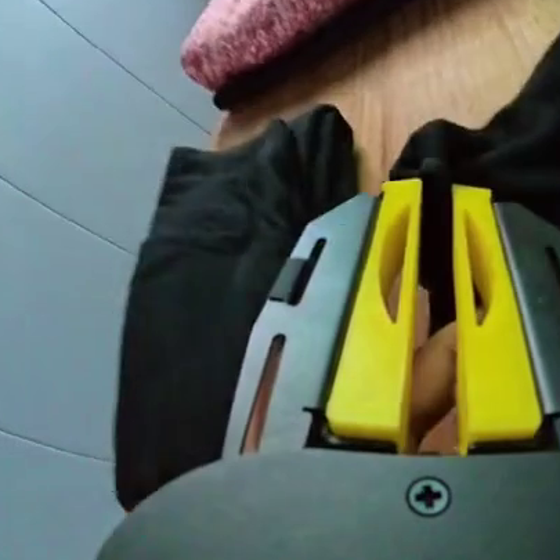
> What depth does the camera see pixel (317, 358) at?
About 7.8 centimeters.
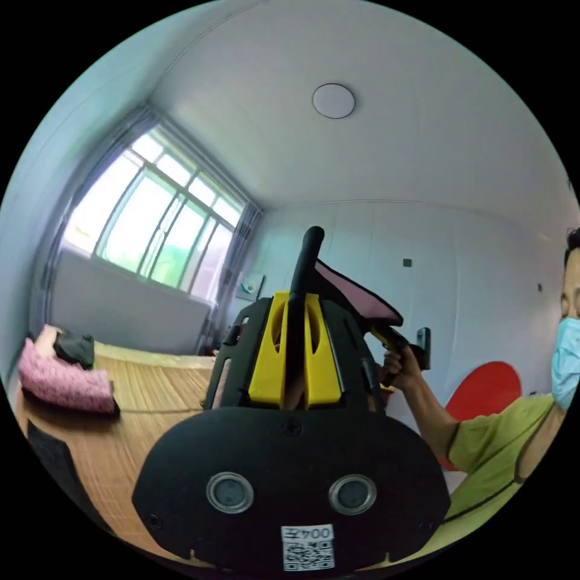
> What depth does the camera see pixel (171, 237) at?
About 204.4 centimeters.
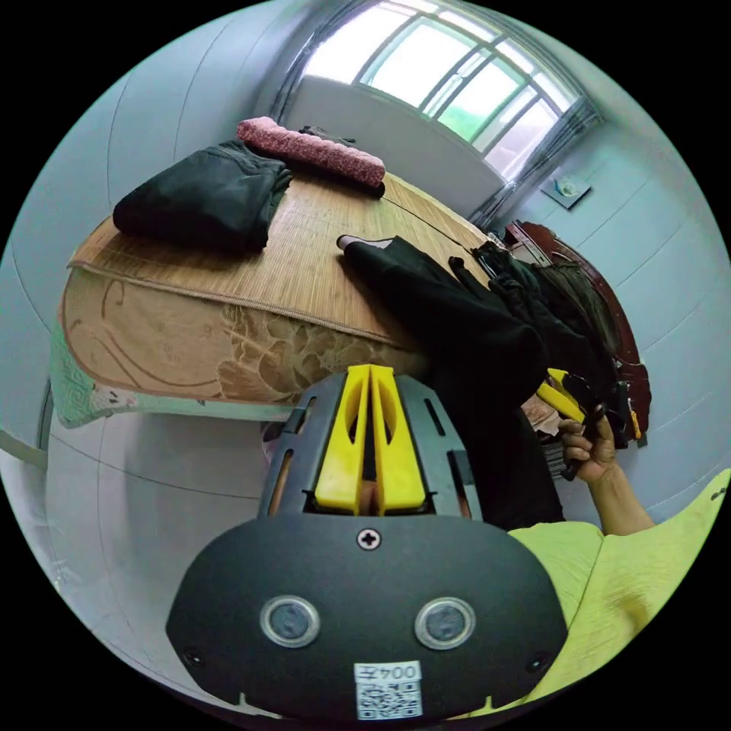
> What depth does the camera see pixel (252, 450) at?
About 68.1 centimeters.
